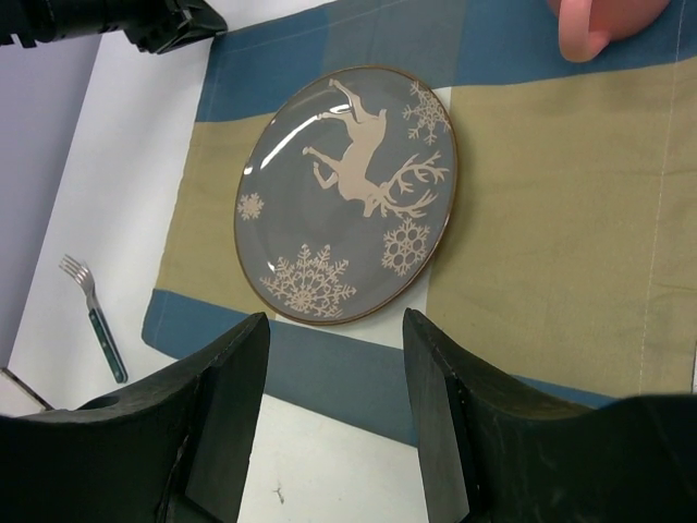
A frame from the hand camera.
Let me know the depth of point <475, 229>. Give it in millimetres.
About 288 mm

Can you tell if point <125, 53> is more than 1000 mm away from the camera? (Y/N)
N

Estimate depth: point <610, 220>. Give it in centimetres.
About 24.5 cm

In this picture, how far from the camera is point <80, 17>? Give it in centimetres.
About 35.2 cm

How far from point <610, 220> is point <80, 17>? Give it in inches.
About 16.8 in

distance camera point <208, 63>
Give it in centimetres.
About 50.5 cm

